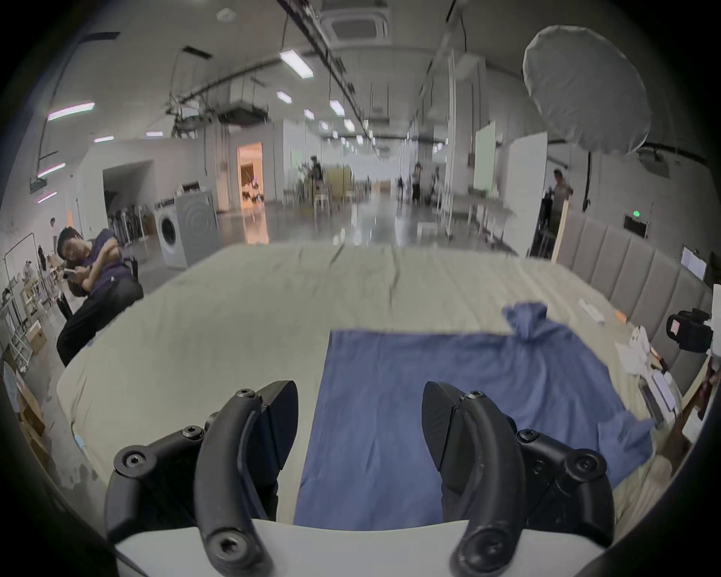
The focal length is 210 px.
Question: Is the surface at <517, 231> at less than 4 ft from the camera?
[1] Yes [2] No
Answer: 2

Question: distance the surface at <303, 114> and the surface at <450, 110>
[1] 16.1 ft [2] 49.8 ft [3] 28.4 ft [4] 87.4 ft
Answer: 1

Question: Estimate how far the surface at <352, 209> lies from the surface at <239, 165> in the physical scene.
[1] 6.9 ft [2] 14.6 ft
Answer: 2

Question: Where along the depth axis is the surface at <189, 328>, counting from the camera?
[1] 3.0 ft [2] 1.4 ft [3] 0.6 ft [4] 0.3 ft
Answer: 2

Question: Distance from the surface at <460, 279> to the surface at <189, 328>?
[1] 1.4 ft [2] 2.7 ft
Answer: 2

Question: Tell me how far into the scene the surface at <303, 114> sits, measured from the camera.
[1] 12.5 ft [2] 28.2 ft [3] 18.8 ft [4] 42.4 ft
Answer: 3

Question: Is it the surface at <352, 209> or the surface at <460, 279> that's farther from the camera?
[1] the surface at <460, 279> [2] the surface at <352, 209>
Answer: 2

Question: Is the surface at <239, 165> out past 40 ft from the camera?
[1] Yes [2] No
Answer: 2

